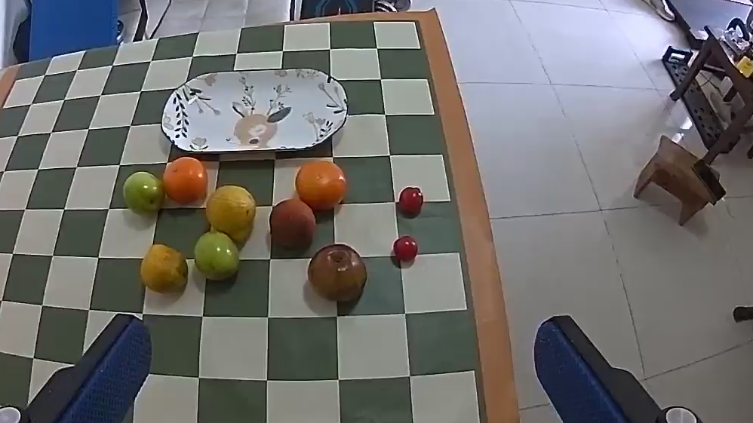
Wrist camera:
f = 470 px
Prompt: Should the robot plan a narrower path for the oval floral plate @ (262, 107) than for the lemon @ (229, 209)?
Response: No

Prompt: If each were laid down on its own shelf, which would need the longer shelf, the lemon or the oval floral plate @ (262, 107)?
Response: The oval floral plate

